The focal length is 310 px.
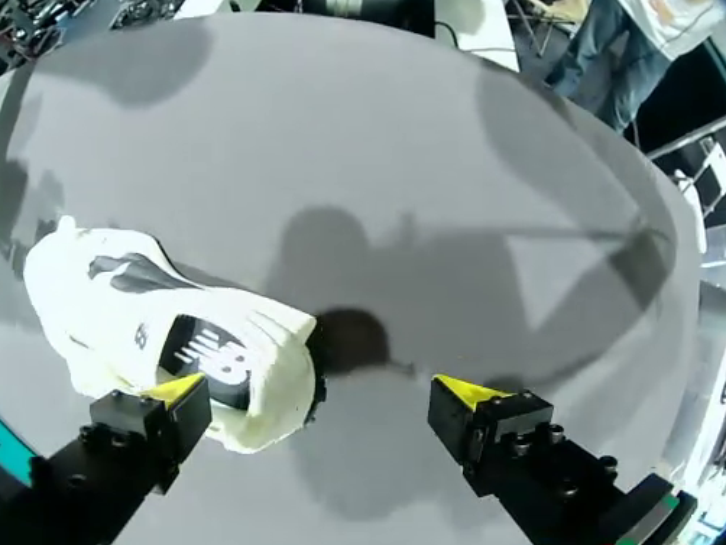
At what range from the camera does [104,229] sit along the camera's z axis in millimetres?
210

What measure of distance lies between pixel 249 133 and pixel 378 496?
34.7 cm

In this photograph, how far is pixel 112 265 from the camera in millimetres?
154

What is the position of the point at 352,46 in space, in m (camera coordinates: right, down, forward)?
(-0.005, -0.227, 0.247)

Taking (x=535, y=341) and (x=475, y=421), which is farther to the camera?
(x=535, y=341)

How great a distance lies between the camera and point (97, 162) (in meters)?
0.21

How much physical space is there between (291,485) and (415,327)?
17.9cm

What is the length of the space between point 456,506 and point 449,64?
45.7 centimetres

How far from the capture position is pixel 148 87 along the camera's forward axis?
0.22 meters

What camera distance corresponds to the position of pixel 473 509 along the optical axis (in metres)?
0.24

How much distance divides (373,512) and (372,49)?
0.45 meters

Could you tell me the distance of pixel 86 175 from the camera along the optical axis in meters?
0.21

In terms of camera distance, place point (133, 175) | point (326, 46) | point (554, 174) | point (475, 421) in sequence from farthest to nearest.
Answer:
point (554, 174) > point (326, 46) > point (133, 175) > point (475, 421)

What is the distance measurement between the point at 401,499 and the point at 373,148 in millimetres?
320

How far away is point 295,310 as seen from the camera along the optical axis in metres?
0.23

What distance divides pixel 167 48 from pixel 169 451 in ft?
1.26

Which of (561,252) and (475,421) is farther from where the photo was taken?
(561,252)

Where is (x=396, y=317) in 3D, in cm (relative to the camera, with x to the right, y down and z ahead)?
(2.7, 3.5, 23.9)

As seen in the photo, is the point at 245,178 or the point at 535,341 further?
the point at 535,341

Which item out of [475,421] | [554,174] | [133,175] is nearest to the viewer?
[475,421]

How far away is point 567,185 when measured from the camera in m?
0.27

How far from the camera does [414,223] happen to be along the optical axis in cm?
24.5

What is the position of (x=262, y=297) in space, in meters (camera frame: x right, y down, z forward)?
(-0.077, 0.019, 0.227)
